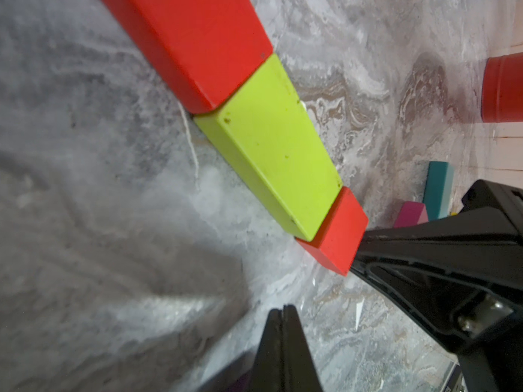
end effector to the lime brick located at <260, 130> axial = 11 millimetres
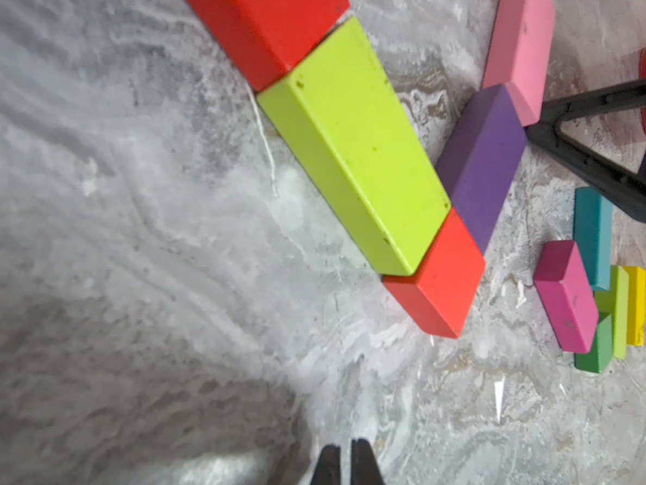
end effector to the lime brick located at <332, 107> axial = 28 millimetres
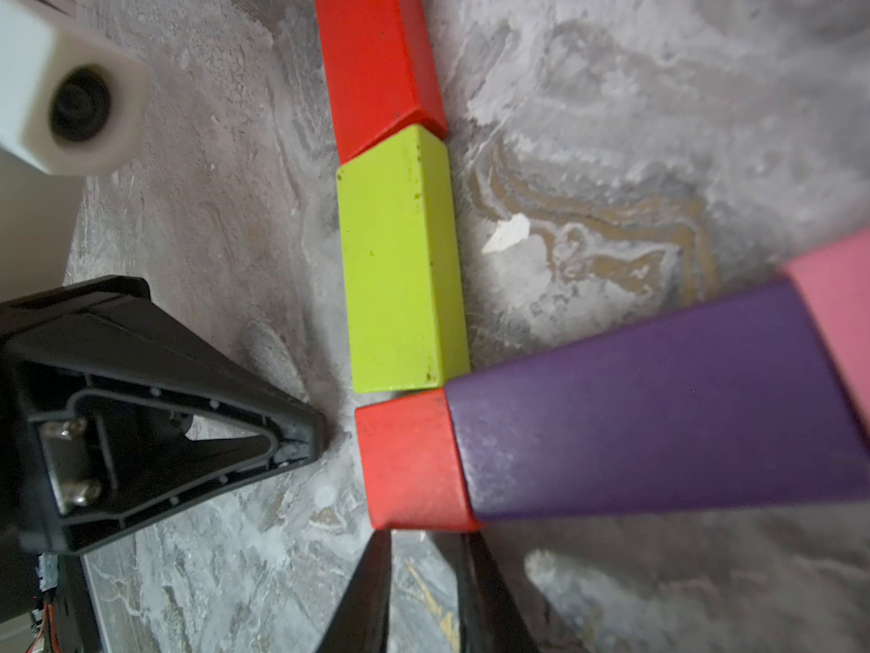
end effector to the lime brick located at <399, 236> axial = 32 millimetres
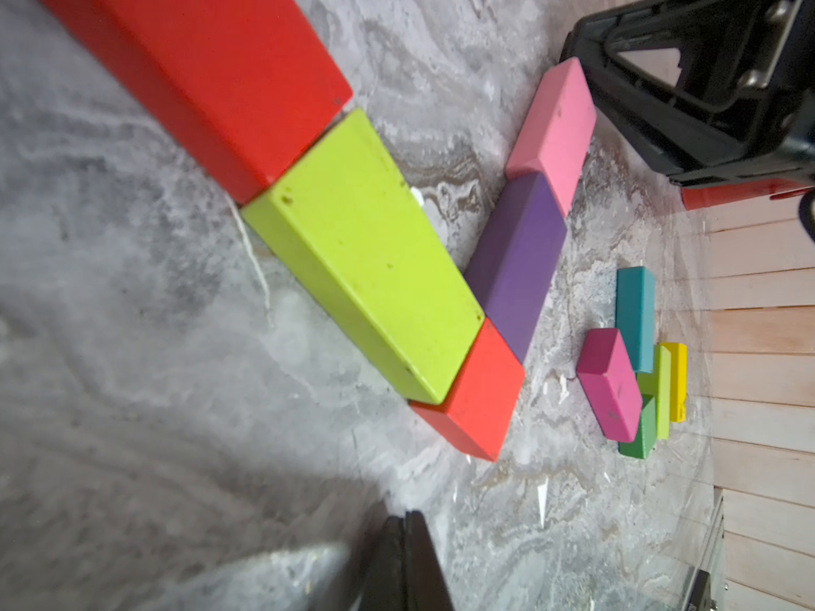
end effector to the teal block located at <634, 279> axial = 143 millimetres
